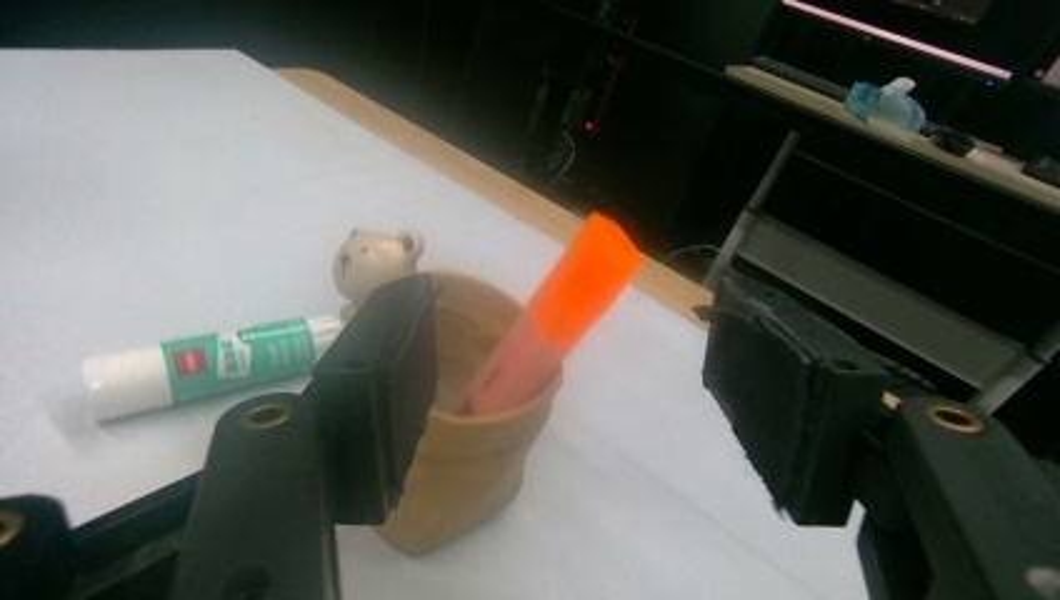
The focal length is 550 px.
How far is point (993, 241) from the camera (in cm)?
125.3
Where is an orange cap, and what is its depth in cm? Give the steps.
Pixel: (593, 268)
Edge pixels: (546, 336), (621, 233)
Size in pixels = sqrt((621 - 546)^2 + (336 - 233)^2) = 127 px
True size ≈ 4.0 cm
Distance = focal length * true size / size in pixels = 550 * 4.0 / 127 = 17.3 cm
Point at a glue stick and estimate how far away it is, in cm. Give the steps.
Pixel: (148, 378)
Edge pixels: (209, 336), (221, 392)
Size in pixels = sqrt((221 - 209)^2 + (392 - 336)^2) = 57 px
True size ≈ 2.3 cm
Distance = focal length * true size / size in pixels = 550 * 2.3 / 57 = 22.2 cm
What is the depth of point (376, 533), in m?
0.201
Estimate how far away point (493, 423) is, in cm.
16.0
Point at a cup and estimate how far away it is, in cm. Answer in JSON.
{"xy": [466, 473], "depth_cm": 17.2}
